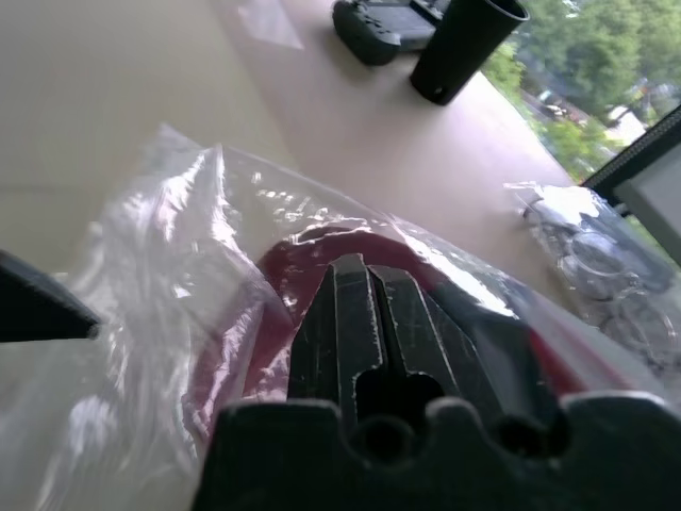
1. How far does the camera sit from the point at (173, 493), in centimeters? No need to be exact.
~17 cm
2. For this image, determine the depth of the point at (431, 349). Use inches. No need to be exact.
~3 in
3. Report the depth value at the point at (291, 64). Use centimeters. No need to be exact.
~42 cm
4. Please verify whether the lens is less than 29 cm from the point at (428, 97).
no
